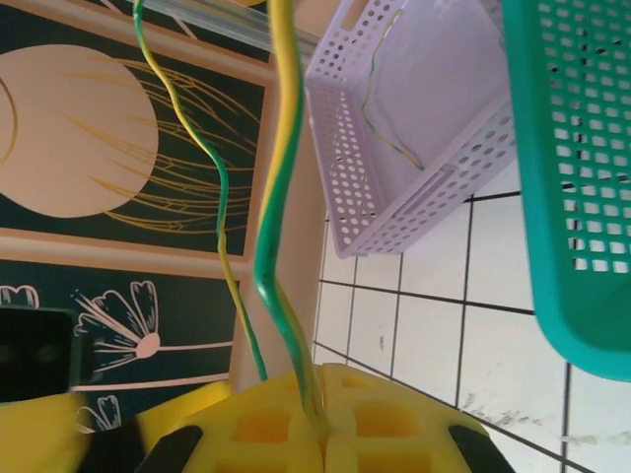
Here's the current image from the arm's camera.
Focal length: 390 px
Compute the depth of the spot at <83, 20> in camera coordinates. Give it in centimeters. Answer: 57.8 cm
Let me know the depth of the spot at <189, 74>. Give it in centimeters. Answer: 64.6 cm
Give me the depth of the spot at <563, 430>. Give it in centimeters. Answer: 27.7 cm
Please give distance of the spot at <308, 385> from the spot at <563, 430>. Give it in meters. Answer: 0.292 m
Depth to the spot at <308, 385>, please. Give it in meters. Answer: 0.074 m
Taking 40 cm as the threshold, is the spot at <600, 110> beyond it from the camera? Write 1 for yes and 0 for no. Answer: 0
